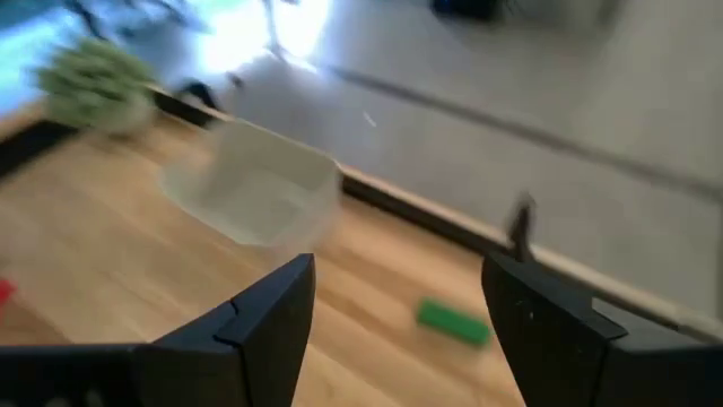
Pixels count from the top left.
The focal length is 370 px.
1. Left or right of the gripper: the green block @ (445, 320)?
Right.
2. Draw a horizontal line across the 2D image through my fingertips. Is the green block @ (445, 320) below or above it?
Below.
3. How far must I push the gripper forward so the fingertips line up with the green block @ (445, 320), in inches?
8.6 inches.
